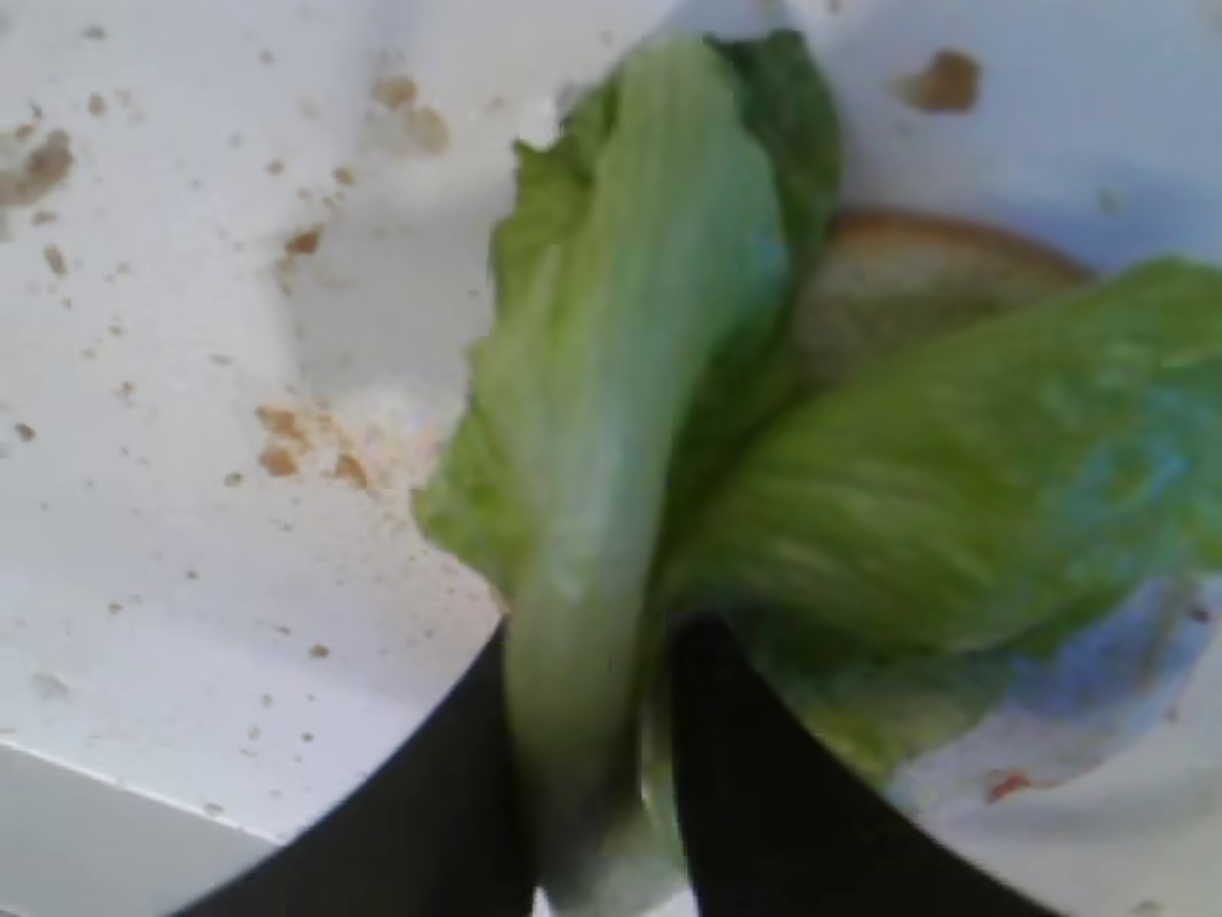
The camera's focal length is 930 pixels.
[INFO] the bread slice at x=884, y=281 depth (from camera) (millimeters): 103
